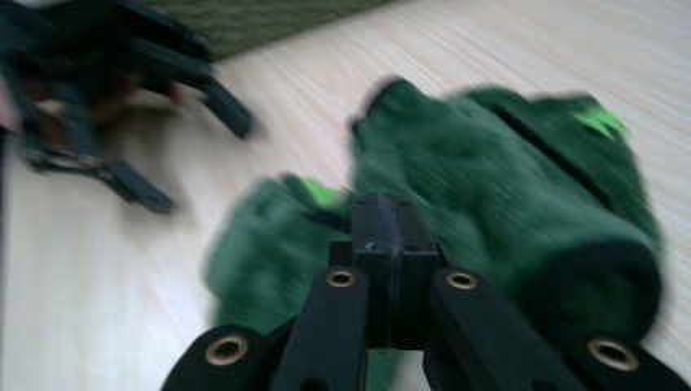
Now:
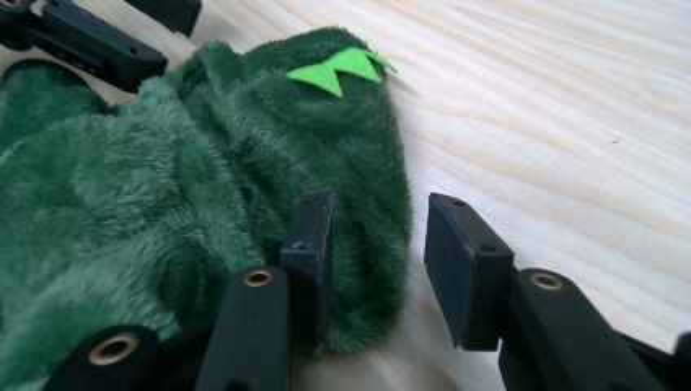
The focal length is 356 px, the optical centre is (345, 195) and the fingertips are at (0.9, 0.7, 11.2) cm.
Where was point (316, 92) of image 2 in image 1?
[593, 132]
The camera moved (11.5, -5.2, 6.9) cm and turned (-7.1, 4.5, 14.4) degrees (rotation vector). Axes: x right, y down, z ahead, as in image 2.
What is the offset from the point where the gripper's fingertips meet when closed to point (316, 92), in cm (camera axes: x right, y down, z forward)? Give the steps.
Same point in image 1: (593, 132)
Lens distortion: small
With the camera's turn undone = (593, 132) rotated by (7.1, -4.5, -14.4) degrees = (534, 33)
Parallax in x = 534 - 316 = 218 px
Pixels from centre = 534 - 345 = 189 px
Depth = (focal length × move right - pixels from centre × move ahead) / parallax = (356 × 11.5 - 189 × 6.9) / 218 = (4094 - 1304.1) / 218 = 2789.9 / 218 = 12.8 cm
Right of the camera = (x - centre x) × depth / focal length = (316 - 345) × 12.8 / 356 = -1.0 cm
Down from the camera = (y - centre y) × depth / focal length = (92 - 195) × 12.8 / 356 = -3.7 cm
Offset = (right, down, depth) - fingertips = (-1.0, -3.7, 12.8) - (0.9, 0.7, 11.2) = (-1.9, -4.4, 1.6) cm
Between the fingers? no
